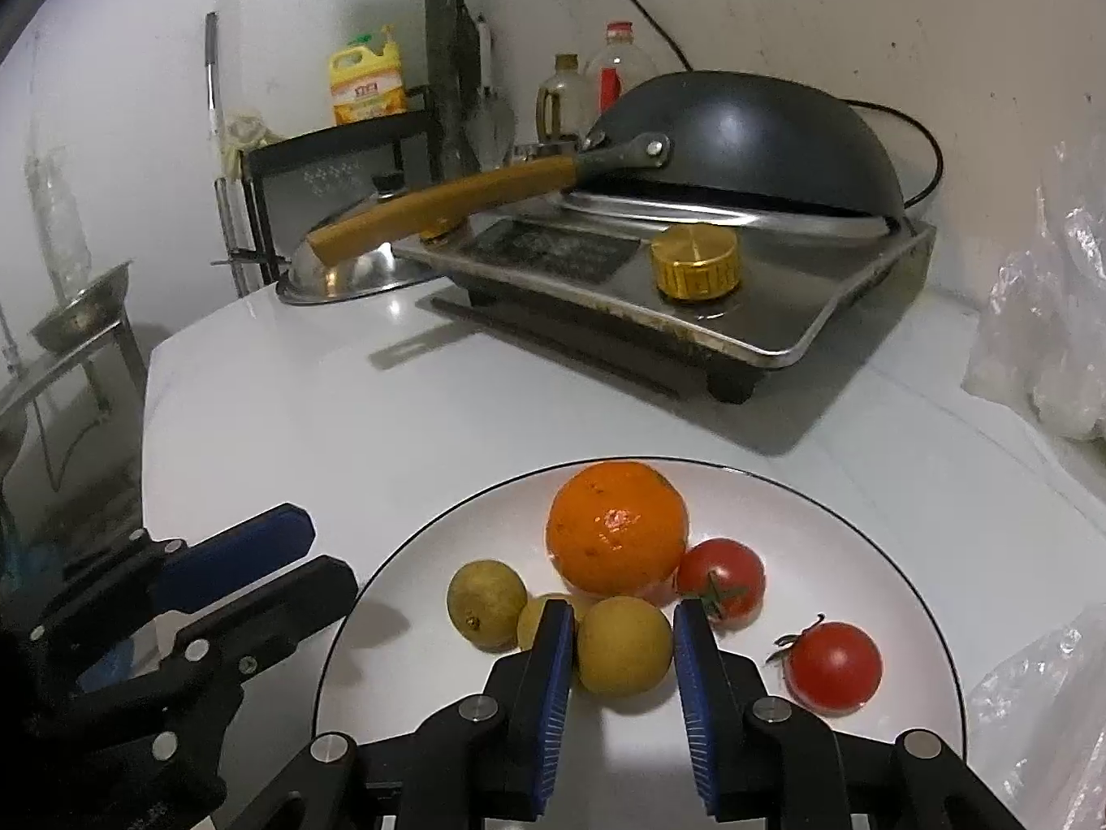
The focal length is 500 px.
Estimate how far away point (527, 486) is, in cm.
17.0
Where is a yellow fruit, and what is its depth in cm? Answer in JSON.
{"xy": [622, 646], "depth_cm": 11.1}
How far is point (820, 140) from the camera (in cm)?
28.4
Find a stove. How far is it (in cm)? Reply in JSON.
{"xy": [559, 268], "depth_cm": 24.7}
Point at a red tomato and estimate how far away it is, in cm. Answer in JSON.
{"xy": [721, 572], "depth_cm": 14.4}
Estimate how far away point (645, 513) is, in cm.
14.2
